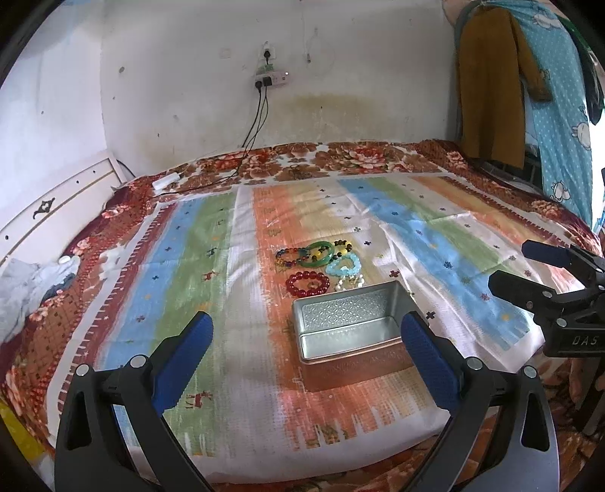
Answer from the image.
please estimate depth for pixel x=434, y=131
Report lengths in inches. about 45.5 inches
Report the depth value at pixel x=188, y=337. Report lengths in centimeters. about 8.5 centimeters
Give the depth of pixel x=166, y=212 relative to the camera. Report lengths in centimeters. about 70.0 centimeters
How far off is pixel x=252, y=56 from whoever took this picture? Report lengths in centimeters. about 81.2 centimeters
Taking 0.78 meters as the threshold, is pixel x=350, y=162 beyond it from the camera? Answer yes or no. yes
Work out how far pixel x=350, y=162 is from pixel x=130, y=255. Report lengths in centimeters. about 95.0 centimeters
